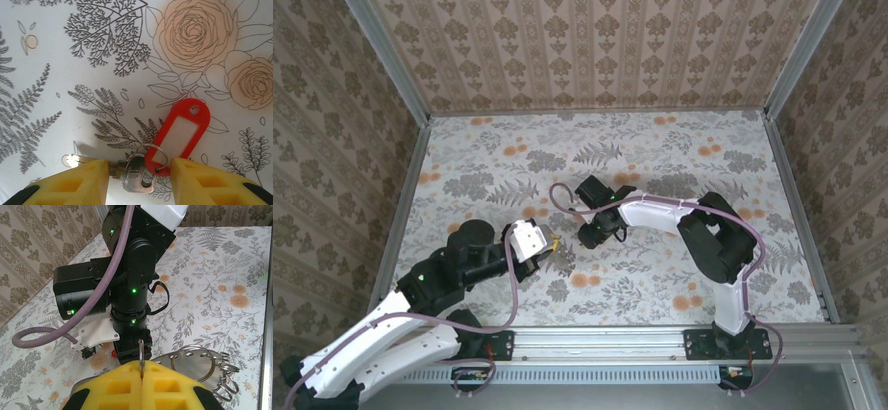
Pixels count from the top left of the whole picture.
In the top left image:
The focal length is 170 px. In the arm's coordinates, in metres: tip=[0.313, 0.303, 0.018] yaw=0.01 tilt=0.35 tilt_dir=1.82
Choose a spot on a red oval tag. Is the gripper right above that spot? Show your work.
Red oval tag: pixel (181, 128)
Going straight down, the gripper lands at: (140, 162)
Gap right in the image ~ 0.023 m
Gap up in the image ~ 0.021 m
Image right, in the arm's axes = (cos(yaw), sin(yaw)) = (cos(0.01), sin(0.01)) = (1.000, 0.010)
Image up, in the arm's axes = (-sin(yaw), cos(yaw)) = (-0.010, 1.000)
Move = gap right * image right + gap up * image up = 0.023 * (1.000, 0.010) + 0.021 * (-0.010, 1.000) = (0.023, 0.021) m
Goal = tip + move = (0.313, 0.303) + (0.023, 0.021) = (0.336, 0.324) m
Distance to move = sqrt(0.023**2 + 0.021**2) = 0.031 m
Lined up (within 0.02 m)? 0.031 >= 0.02, so no
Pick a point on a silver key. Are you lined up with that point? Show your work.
Silver key: pixel (137, 174)
Going straight down, the gripper lands at: (140, 162)
Gap right in the image ~ -0.002 m
Gap up in the image ~ -0.008 m
Image right, in the arm's axes = (cos(yaw), sin(yaw)) = (cos(0.01), sin(0.01)) = (1.000, 0.010)
Image up, in the arm's axes = (-sin(yaw), cos(yaw)) = (-0.010, 1.000)
Move = gap right * image right + gap up * image up = -0.002 * (1.000, 0.010) + (-0.008) * (-0.010, 1.000) = (-0.002, -0.008) m
Goal = tip + move = (0.313, 0.303) + (-0.002, -0.008) = (0.311, 0.295) m
Distance to move = sqrt((-0.002)**2 + (-0.008)**2) = 0.008 m
Lined up (within 0.02 m)? 0.008 < 0.02, so yes
